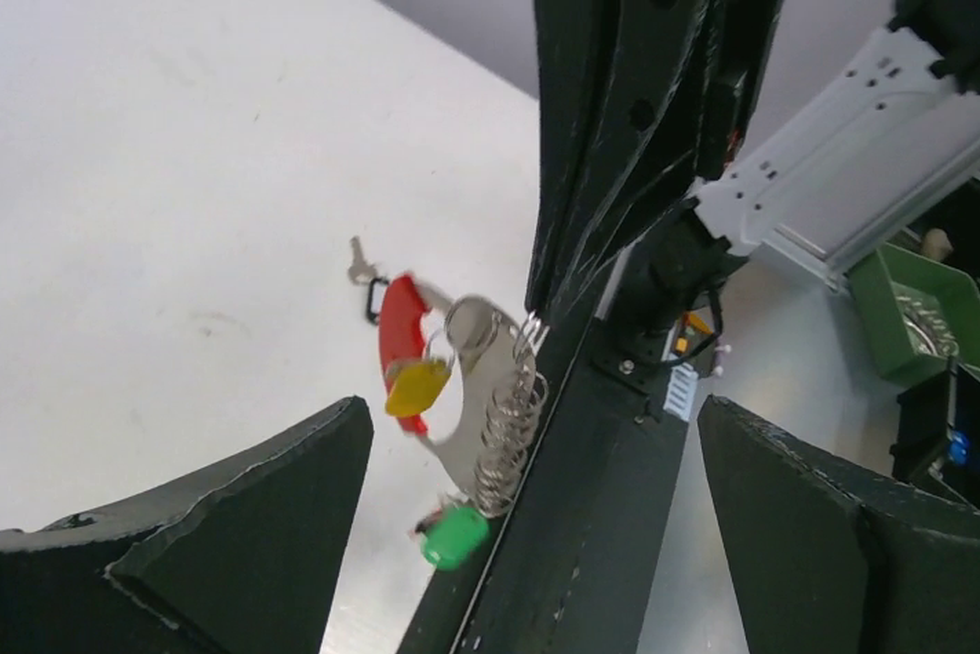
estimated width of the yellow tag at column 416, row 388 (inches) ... 0.8
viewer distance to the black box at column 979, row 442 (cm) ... 73.5
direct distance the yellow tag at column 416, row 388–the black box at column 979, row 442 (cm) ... 77.3
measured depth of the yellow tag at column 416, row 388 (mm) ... 255
